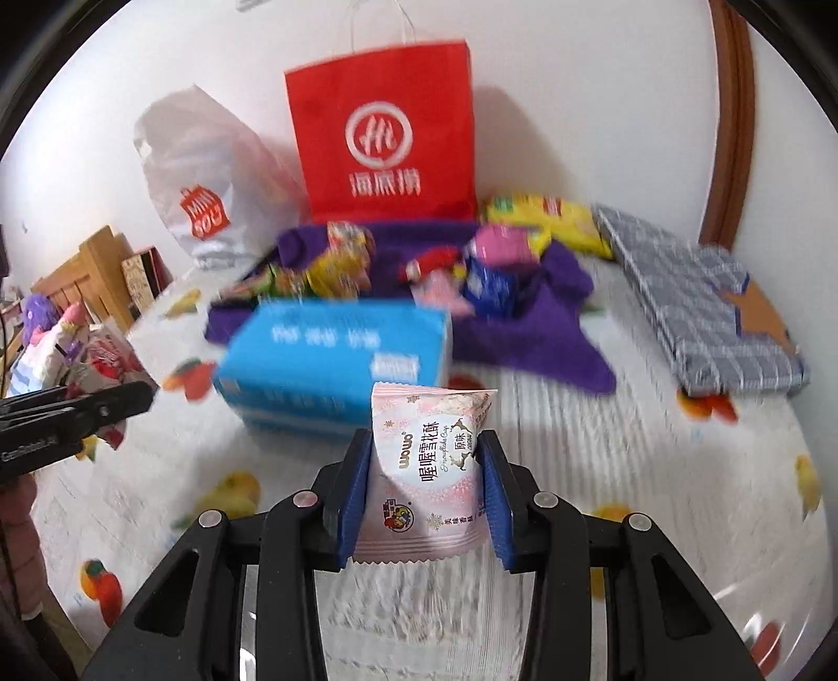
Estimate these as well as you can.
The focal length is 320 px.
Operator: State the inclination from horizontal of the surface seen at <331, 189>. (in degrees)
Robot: 90 degrees
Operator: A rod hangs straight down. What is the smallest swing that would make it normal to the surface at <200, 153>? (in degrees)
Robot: 88 degrees
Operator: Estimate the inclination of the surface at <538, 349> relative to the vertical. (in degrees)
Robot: 18 degrees
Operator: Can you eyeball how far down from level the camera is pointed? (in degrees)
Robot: 42 degrees
